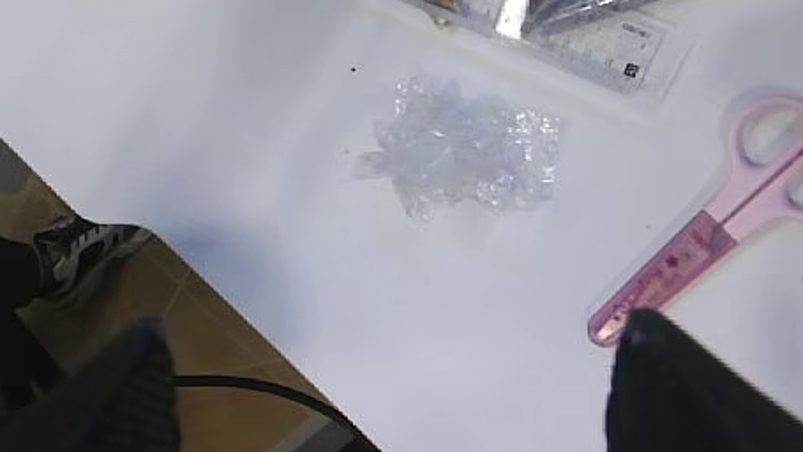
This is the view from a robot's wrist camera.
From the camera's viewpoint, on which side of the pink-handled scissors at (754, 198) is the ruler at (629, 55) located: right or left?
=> left
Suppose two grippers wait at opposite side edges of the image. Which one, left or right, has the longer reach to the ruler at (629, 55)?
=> left
